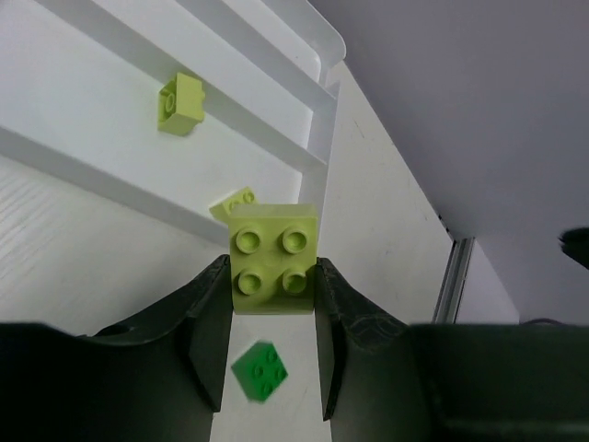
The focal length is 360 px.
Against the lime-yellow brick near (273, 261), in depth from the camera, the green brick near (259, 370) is farther.
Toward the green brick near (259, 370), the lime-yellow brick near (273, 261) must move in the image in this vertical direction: down.
